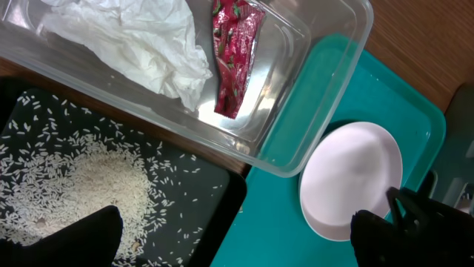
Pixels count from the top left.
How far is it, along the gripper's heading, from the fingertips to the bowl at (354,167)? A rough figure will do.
10 inches.
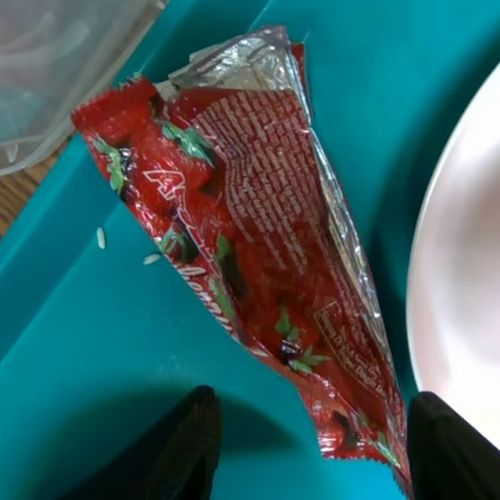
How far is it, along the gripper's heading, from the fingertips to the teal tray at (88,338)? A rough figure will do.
2 inches.
